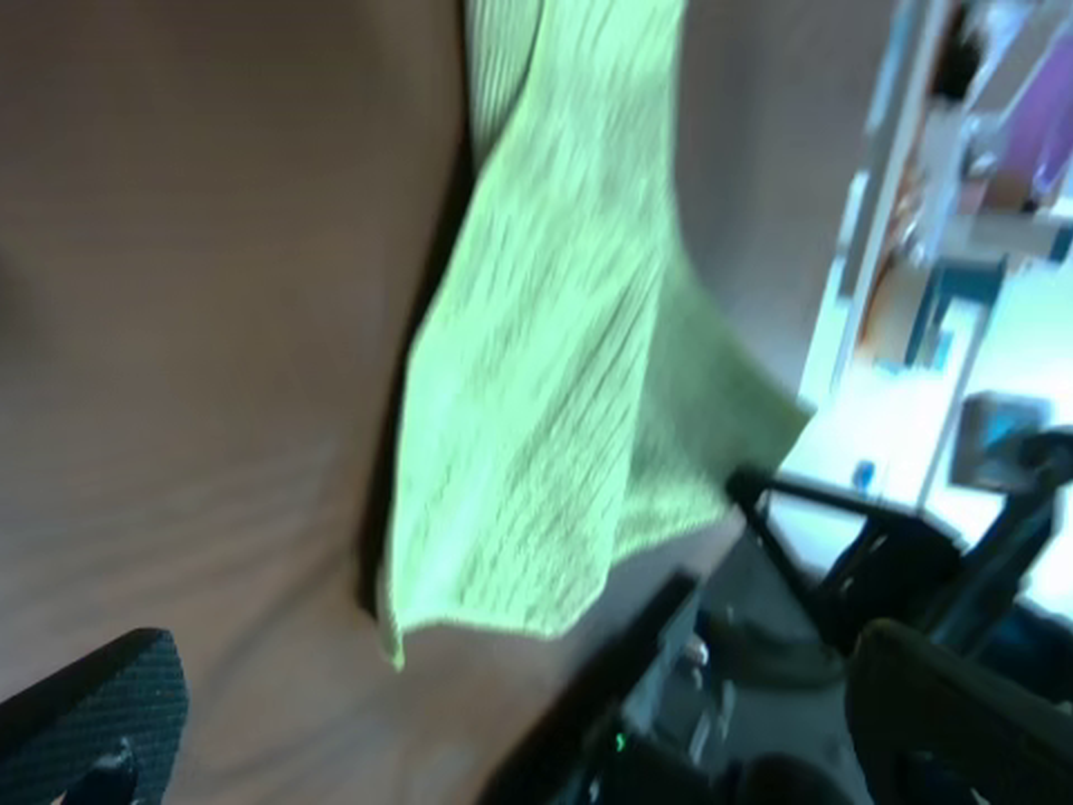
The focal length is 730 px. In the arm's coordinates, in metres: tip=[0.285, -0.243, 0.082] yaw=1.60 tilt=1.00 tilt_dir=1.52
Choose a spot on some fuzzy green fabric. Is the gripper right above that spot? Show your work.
Fuzzy green fabric: pixel (593, 403)
Going straight down, the gripper lands at: (86, 443)
Error right in the image ~ 0.155 m
Error up in the image ~ -0.055 m (measured parallel to the ground, though from here the point appears above the landing spot)
Image right, in the arm's axes = (cos(yaw), sin(yaw)) = (cos(1.60), sin(1.60)) = (-0.029, 1.000)
Image up, in the arm's axes = (-sin(yaw), cos(yaw)) = (-1.000, -0.029)
Move = error right * image right + error up * image up = 0.155 * (-0.029, 1.000) + (-0.055) * (-1.000, -0.029) = (0.051, 0.157) m
Goal = tip + move = (0.285, -0.243) + (0.051, 0.157) = (0.336, -0.086) m
Length of the move = sqrt(0.051**2 + 0.157**2) = 0.165 m
Lined up (within 0.02 m)? 0.165 >= 0.02, so no
